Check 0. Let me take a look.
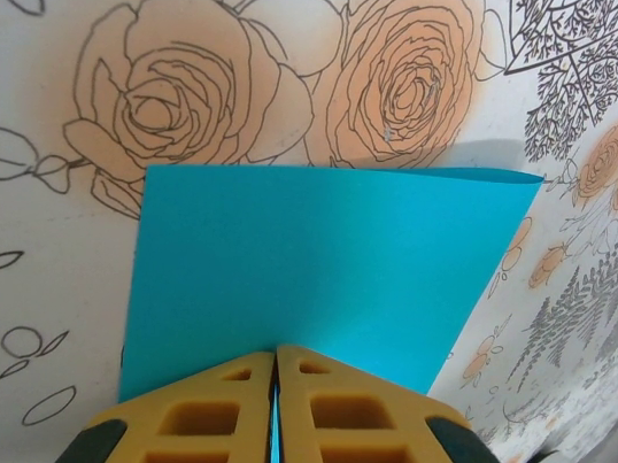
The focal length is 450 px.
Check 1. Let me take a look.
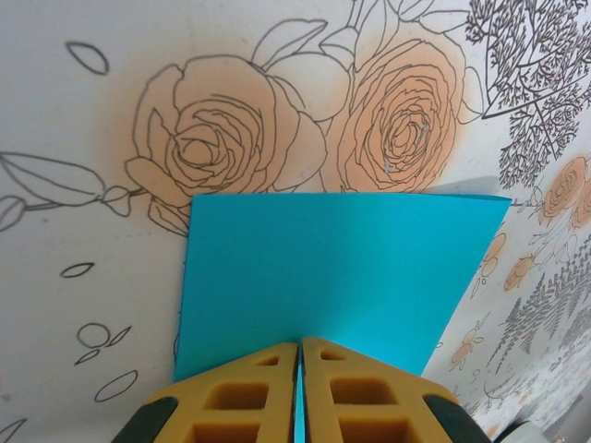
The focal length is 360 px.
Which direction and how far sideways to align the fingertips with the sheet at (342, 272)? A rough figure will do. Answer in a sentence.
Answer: My estimate is 1 cm right.
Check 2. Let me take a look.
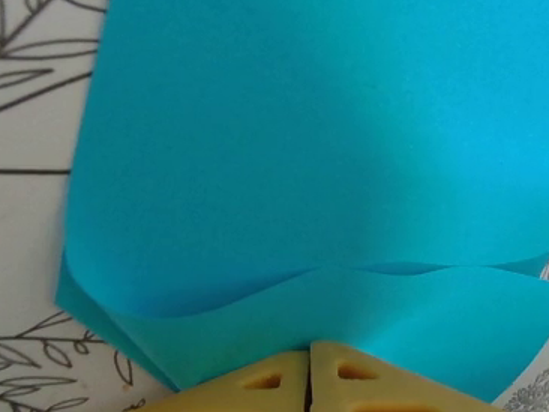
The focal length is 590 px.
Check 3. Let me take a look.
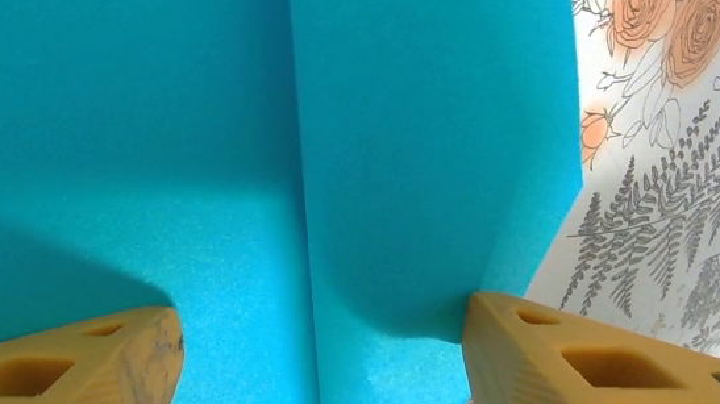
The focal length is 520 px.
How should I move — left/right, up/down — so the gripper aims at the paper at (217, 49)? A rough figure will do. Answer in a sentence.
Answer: Adjust 1 cm left and 5 cm up.
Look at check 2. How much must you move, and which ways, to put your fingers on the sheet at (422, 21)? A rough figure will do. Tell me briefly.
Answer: About 1 cm right, 6 cm up and 0 cm forward.
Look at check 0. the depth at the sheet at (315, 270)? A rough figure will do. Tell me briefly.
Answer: Maybe 8 cm.
